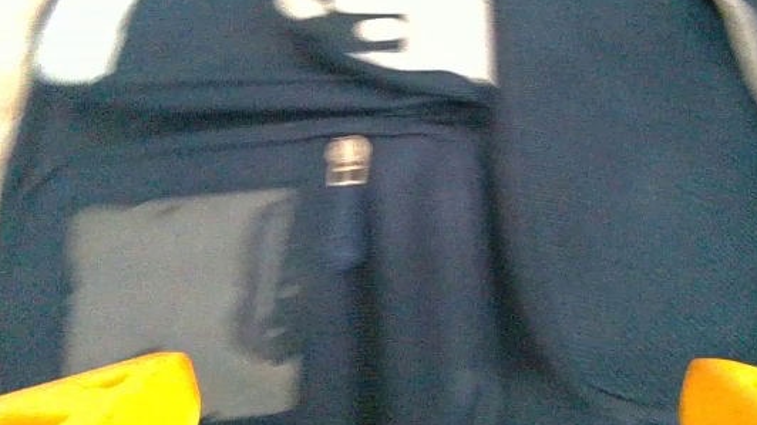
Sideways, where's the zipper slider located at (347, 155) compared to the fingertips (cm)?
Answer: left by 3.4 cm
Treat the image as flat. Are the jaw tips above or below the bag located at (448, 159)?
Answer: below
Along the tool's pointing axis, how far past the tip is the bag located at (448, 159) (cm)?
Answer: 12.1 cm
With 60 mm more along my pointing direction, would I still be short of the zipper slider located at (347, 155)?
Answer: yes
